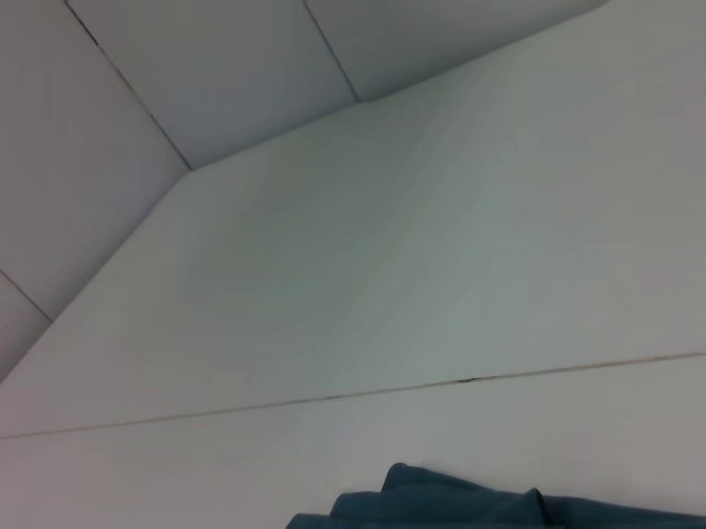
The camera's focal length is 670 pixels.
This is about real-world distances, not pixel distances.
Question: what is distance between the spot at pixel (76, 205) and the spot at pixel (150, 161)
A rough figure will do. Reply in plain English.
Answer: It comes to 7 inches.

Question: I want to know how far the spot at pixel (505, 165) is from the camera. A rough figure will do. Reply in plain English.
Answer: Estimated at 25 inches.

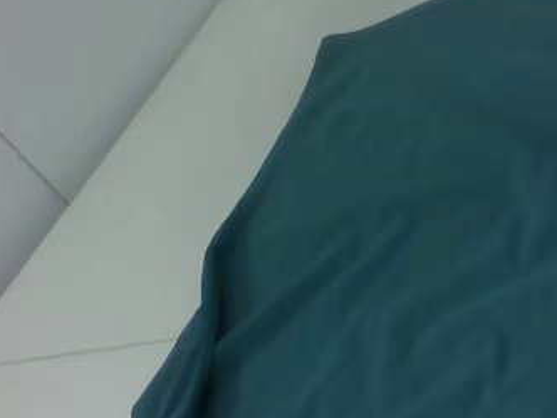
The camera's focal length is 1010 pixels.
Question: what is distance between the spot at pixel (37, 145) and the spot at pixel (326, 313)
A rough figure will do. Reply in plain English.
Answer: It comes to 22 inches.

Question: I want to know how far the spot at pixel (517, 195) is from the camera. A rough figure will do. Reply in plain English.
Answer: Estimated at 21 inches.

